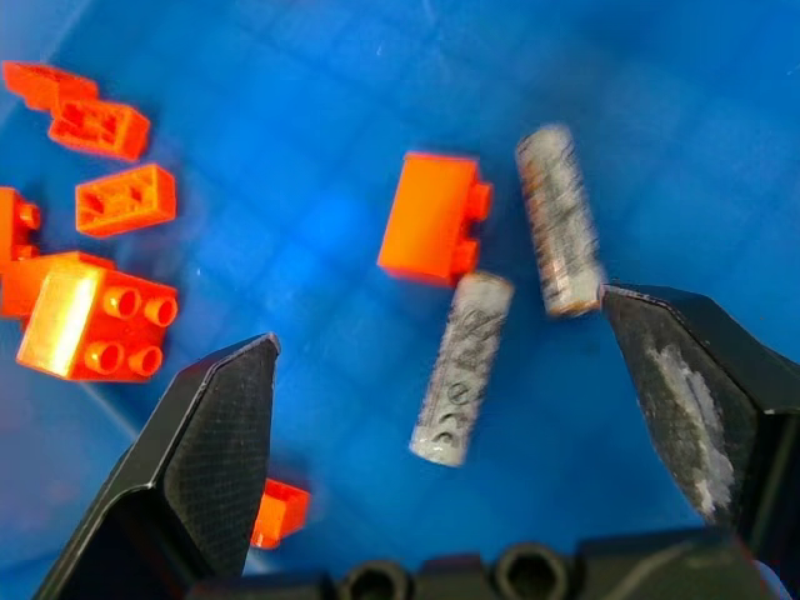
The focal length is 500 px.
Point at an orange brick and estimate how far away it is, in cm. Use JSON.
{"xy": [430, 233], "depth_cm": 13.0}
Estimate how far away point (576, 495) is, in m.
0.12
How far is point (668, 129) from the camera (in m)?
0.14
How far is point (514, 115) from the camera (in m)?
0.15
